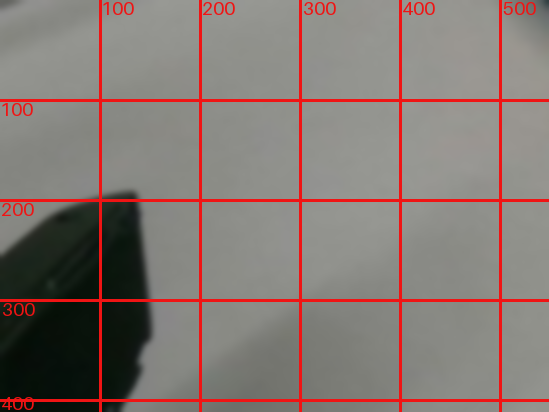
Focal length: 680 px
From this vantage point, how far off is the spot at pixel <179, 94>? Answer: 17.2 centimetres.
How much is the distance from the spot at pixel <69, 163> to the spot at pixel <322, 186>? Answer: 5.8 centimetres.
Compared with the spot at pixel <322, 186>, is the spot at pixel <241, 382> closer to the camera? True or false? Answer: True.
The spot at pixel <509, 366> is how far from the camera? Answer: 13.8 centimetres.
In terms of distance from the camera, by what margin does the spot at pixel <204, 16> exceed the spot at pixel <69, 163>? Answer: 2.7 centimetres.
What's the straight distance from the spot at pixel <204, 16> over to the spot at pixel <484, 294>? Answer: 10.5 centimetres.
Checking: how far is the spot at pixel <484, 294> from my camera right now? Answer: 14.6 centimetres.
